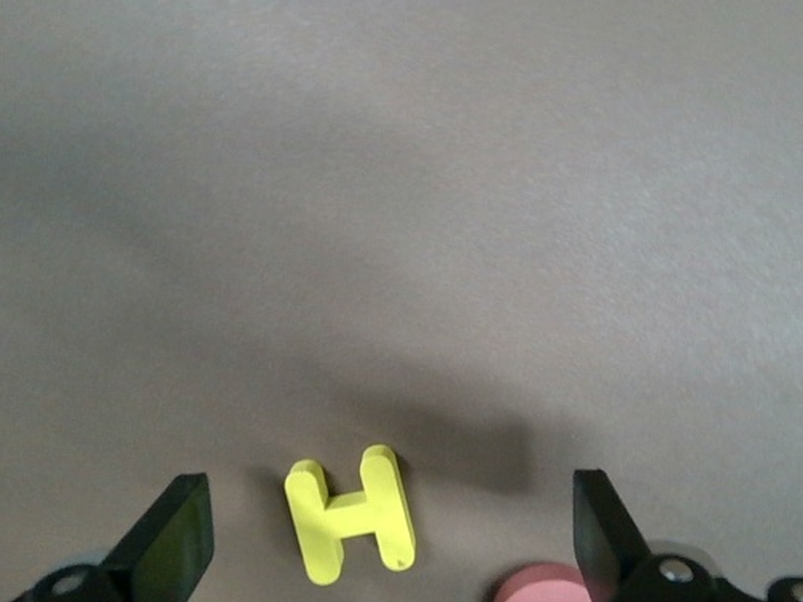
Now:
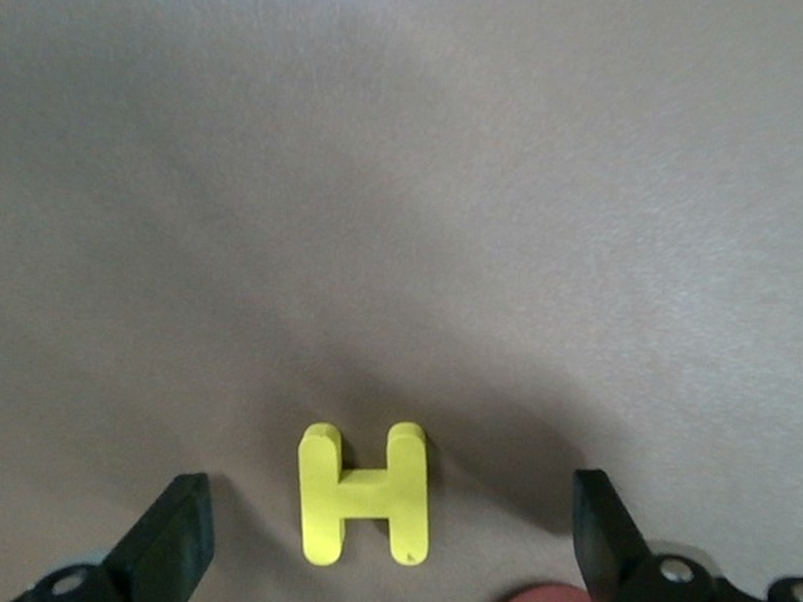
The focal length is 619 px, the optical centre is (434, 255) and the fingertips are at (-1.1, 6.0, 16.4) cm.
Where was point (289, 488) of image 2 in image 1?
[281, 514]
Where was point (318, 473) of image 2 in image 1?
[305, 505]
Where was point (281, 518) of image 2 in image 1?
[276, 541]
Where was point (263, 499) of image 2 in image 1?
[257, 526]
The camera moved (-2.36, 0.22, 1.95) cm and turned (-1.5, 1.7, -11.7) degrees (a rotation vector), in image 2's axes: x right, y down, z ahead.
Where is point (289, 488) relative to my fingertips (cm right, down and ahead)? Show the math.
Match in image 1: (281, 514)
Lens distortion: small
Without the rotation = (281, 514) rotated by (1.5, -1.7, 11.7) degrees = (215, 459)
Disparity in x = 215 - 289 = -74 px
Pixels from centre = 215 - 434 = -219 px
Depth = (focal length × move right - pixels from centre × move ahead) / disparity = (619 × (-2.36) - (-219) × 1.95) / (-74) = (-1460.84 - (-427.05)) / (-74) = -1033.79 / (-74) = 14.0 cm
Right of the camera = (x - centre x) × depth / focal length = (289 - 434) × 14.0 / 619 = -3.3 cm
Down from the camera = (y - centre y) × depth / focal length = (488 - 255) × 14.0 / 619 = 5.3 cm
Offset = (right, down, depth) - fingertips = (-3.3, 5.3, 14.0) - (-1.1, 6.0, 16.4) = (-2.2, -0.7, -2.4) cm
If I closed now, would that point be between the fingertips? maybe
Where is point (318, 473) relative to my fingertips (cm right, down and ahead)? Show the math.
Match in image 1: (305, 505)
Lens distortion: small
Without the rotation = (305, 505) rotated by (1.5, -1.7, 11.7) degrees = (241, 455)
Disparity in x = 241 - 318 = -77 px
Pixels from centre = 241 - 434 = -193 px
Depth = (focal length × move right - pixels from centre × move ahead) / disparity = (619 × (-2.36) - (-193) × 1.95) / (-77) = (-1460.84 - (-376.35)) / (-77) = -1084.49 / (-77) = 14.1 cm
Right of the camera = (x - centre x) × depth / focal length = (318 - 434) × 14.1 / 619 = -2.6 cm
Down from the camera = (y - centre y) × depth / focal length = (473 - 255) × 14.1 / 619 = 5.0 cm
Offset = (right, down, depth) - fingertips = (-2.6, 5.0, 14.1) - (-1.1, 6.0, 16.4) = (-1.5, -1.0, -2.3) cm
If I closed now, would that point be between the fingertips? maybe
